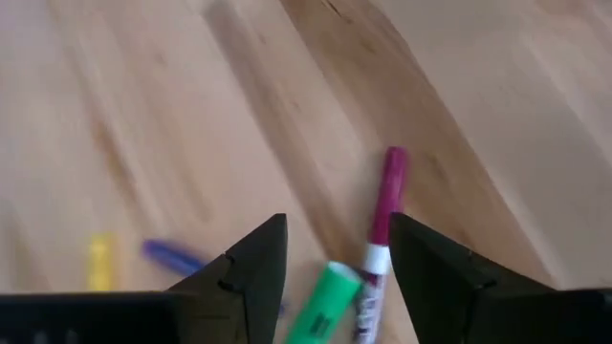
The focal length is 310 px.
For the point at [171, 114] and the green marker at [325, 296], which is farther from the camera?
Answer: The point at [171, 114] is deeper.
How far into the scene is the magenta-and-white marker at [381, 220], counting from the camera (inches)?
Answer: 6 in or so.
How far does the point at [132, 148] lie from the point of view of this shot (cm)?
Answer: Depth: 19 cm.
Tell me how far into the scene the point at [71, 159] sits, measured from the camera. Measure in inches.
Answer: Approximately 8 in.
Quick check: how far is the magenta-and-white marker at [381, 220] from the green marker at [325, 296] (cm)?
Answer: They're about 5 cm apart.
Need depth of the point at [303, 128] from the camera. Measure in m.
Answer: About 0.17 m.
